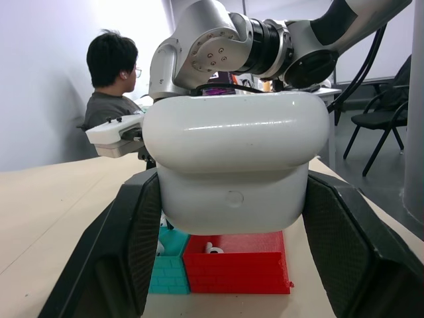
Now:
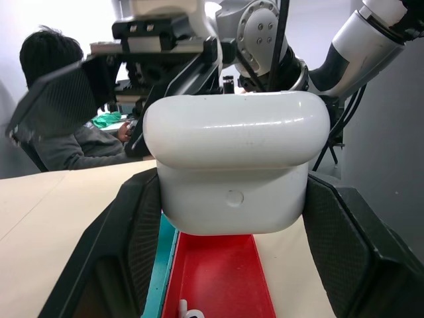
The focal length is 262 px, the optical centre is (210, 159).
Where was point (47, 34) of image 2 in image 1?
[108, 37]
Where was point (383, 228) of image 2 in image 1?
on the gripper
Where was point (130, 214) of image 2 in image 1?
on the gripper
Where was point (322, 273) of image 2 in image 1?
on the gripper
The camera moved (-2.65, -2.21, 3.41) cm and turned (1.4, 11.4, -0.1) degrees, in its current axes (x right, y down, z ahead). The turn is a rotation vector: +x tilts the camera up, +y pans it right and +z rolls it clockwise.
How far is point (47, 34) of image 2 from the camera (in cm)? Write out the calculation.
In image 1: (108, 37)
Lens distortion: small
Corrected for the turn = (108, 37) rotated by (-1.4, -11.4, 0.1) degrees = (44, 32)
Shift in x = 44 − 47 = -3 px, too small to triangulate
Estimated depth ≈ 94.4 cm
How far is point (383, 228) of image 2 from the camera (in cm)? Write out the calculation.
In image 1: it moves with the camera, so can't triangulate
Estimated depth ≈ 6.1 cm
